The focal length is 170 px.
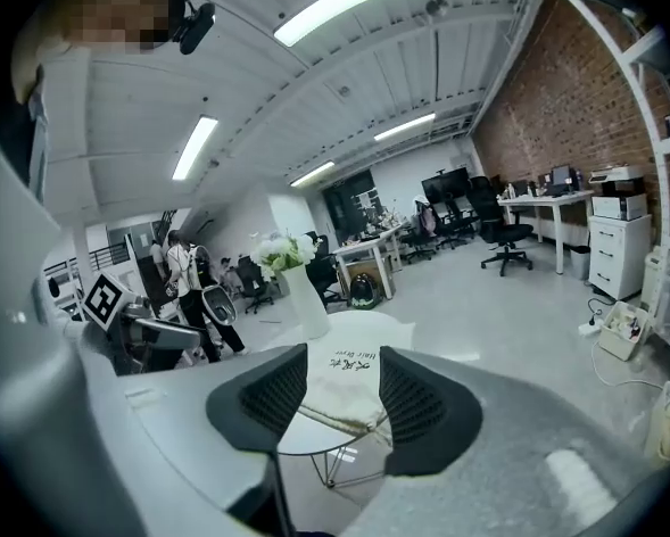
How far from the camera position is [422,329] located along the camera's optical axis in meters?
1.331

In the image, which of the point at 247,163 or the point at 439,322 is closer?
the point at 439,322

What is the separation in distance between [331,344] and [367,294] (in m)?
1.563

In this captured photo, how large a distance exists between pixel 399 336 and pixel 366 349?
8.5cm

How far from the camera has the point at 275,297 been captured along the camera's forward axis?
4.065m

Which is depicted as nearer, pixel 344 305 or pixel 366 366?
pixel 366 366

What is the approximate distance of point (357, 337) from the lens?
444 millimetres

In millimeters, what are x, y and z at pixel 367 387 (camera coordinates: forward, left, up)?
(264, -56, -207)

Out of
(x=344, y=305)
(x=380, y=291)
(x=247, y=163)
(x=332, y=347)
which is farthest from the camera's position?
(x=247, y=163)

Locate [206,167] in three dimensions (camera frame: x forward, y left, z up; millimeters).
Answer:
(2425, 2331, 1786)

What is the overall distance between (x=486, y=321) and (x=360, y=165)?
4.635 m

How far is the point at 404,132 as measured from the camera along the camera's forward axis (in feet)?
10.334

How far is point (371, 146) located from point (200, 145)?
3679mm

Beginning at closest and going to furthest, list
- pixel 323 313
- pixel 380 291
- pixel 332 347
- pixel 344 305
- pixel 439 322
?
pixel 332 347
pixel 323 313
pixel 439 322
pixel 380 291
pixel 344 305

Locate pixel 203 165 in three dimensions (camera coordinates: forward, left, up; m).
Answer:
(2.312, 2.317, 1.767)

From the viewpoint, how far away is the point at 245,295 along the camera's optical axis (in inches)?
132.67

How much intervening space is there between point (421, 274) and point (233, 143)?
139.58 inches

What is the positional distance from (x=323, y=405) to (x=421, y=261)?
3370 mm

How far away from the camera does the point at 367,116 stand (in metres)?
2.507

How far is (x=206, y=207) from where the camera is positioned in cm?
391.0

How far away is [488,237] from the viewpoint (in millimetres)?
1561

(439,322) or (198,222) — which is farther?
(198,222)

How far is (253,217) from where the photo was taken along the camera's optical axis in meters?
4.085
